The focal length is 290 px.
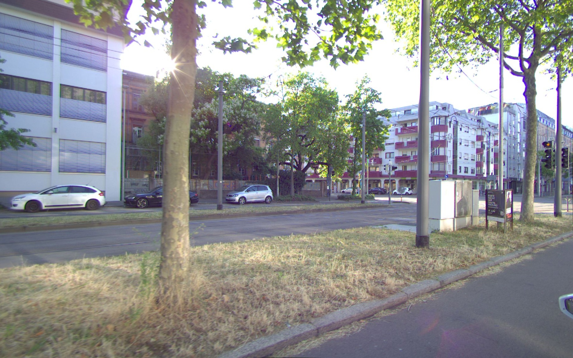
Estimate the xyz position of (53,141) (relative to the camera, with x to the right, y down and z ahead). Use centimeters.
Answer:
(-1623, -264, 2027)

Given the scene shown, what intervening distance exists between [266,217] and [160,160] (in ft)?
34.6

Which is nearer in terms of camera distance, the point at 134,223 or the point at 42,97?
the point at 134,223

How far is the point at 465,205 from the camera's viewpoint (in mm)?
9510

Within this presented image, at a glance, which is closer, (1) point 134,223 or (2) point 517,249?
(2) point 517,249

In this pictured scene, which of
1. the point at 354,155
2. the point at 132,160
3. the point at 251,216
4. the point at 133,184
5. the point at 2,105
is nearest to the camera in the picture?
the point at 251,216

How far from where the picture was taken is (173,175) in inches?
113

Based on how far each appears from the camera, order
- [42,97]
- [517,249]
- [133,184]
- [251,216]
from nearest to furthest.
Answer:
[517,249]
[251,216]
[42,97]
[133,184]

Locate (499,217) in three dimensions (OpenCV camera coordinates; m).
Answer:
(6.08, 1.02, 8.47)

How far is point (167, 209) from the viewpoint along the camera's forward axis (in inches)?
113

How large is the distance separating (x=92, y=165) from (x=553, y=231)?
26146 millimetres

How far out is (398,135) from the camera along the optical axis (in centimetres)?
6103

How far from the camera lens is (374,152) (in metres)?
70.8

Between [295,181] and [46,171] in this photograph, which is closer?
[46,171]

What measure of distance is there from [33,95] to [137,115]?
21.6m

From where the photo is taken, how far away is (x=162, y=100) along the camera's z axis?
112 inches

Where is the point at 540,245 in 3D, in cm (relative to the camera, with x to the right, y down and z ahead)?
(625, 153, 729)

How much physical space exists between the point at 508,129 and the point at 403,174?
4390 cm

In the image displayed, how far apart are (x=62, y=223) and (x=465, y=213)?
527 inches

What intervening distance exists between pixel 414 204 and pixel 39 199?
1854cm

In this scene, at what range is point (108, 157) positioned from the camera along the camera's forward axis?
2228 cm

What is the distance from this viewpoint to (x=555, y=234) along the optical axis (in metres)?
8.35

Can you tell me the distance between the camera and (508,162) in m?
79.9
